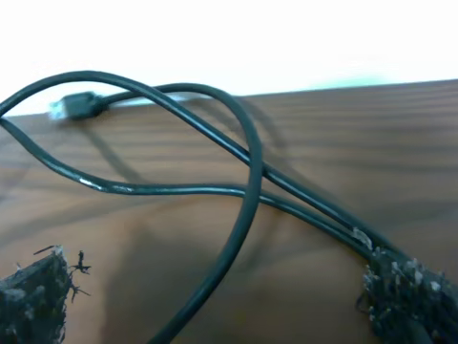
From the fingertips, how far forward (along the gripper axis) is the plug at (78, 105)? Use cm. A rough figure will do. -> 10 cm
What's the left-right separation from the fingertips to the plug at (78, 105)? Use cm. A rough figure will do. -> left: 8 cm
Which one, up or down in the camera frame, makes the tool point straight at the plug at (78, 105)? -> up
